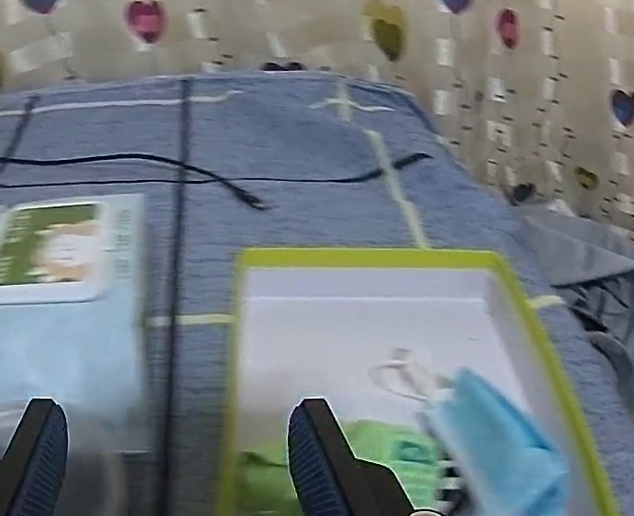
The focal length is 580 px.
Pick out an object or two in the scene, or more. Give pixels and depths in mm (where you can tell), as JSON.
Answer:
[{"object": "blue face mask", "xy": [508, 449], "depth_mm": 204}, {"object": "green cloth", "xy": [378, 451]}]

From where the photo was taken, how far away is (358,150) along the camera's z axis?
470mm

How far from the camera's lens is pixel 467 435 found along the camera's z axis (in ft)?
0.75

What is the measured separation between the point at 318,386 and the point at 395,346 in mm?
52

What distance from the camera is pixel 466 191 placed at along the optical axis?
433 millimetres

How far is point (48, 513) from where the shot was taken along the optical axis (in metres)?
0.09

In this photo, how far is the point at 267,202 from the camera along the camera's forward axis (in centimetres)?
42.1

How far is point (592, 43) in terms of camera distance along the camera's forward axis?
645 mm

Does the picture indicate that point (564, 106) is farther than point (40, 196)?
Yes

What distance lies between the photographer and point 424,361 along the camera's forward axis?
0.30m

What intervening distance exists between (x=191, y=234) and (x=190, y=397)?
0.455 ft

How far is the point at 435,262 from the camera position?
0.33 metres

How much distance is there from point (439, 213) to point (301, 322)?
0.506 feet

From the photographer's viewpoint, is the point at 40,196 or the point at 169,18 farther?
the point at 169,18

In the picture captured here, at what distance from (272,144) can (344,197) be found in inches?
4.10

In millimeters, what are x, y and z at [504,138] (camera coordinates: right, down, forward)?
(256, -155, 741)

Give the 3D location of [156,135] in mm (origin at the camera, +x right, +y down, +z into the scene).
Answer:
(-141, -111, 502)
